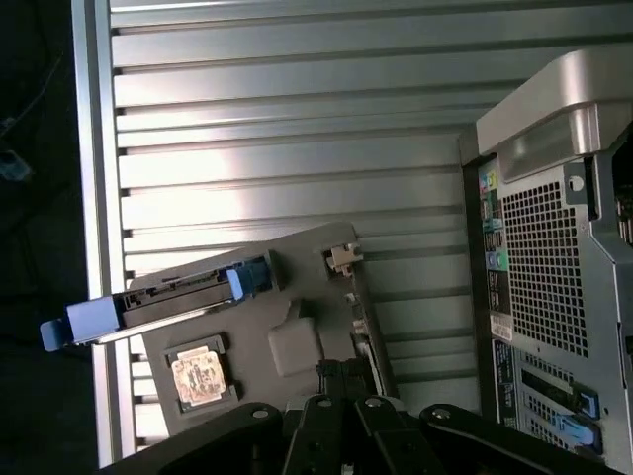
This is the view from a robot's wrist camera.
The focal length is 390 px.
Along the optical axis, the surface at (51, 176) is offset behind the surface at (189, 50) by 81.6 centimetres.
The depth of the surface at (130, 19) is 37.9 centimetres.
The scene depth at the surface at (408, 143) is 37.9 centimetres.
The distance between the lens and the surface at (589, 149) is 21.8 centimetres.
From the surface at (619, 273) to the surface at (408, 143) it is 21.8 centimetres.
The z-distance from the camera to the surface at (619, 273) is 20.8 centimetres.
